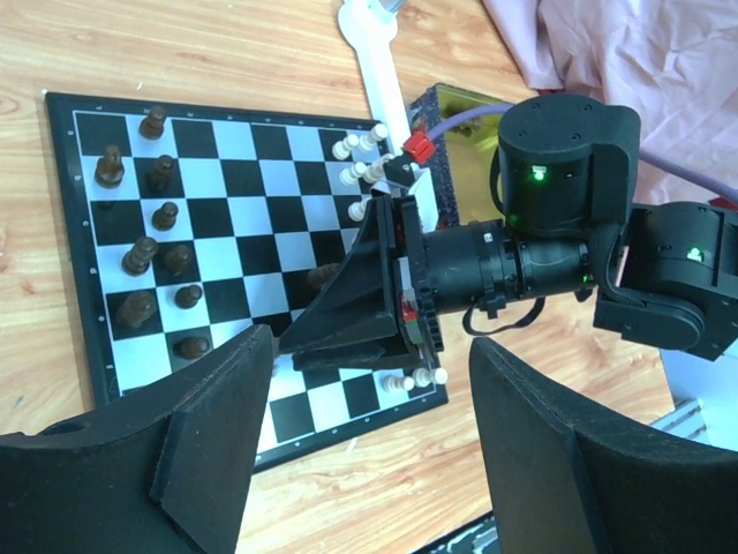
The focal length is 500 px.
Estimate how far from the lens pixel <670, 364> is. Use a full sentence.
From the look of it, pixel <670, 364> is 79.8 cm from the camera.
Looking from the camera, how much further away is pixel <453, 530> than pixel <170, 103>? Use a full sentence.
The depth of pixel <453, 530> exceeds that of pixel <170, 103> by 7.3 cm.
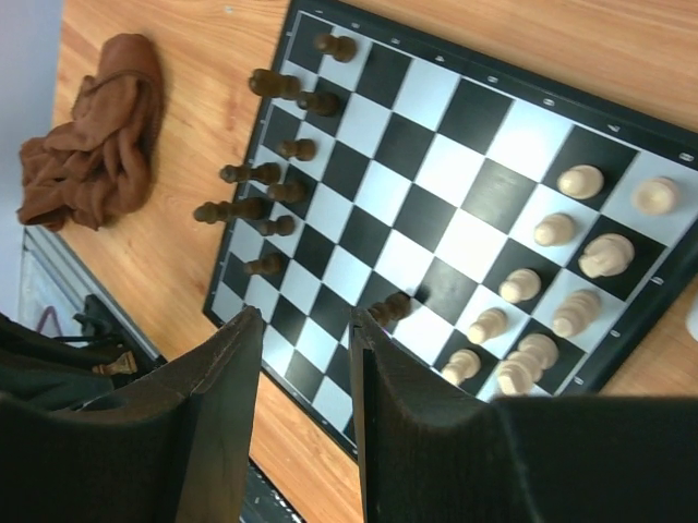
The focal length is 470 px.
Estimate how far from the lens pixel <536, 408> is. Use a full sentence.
From the look of it, pixel <536, 408> is 3.4 cm from the camera.
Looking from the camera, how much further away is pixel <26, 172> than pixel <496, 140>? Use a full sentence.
The depth of pixel <26, 172> exceeds that of pixel <496, 140> by 29.5 cm.
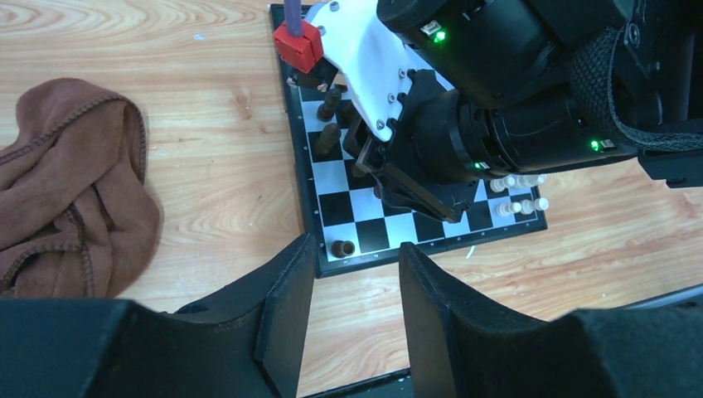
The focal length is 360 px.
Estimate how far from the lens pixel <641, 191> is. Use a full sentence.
From the look of it, pixel <641, 191> is 50.4 cm from the camera.
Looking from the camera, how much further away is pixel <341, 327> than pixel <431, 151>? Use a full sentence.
The depth of pixel <341, 327> exceeds that of pixel <431, 151> by 14.0 cm.
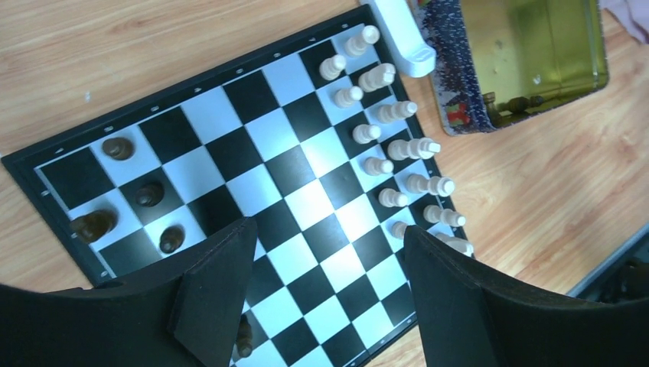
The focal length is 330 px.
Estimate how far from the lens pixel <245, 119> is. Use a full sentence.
From the look of it, pixel <245, 119> is 24.7 cm from the camera.
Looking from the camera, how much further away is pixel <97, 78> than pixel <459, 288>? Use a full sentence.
The depth of pixel <97, 78> exceeds that of pixel <459, 288> by 14.3 cm.
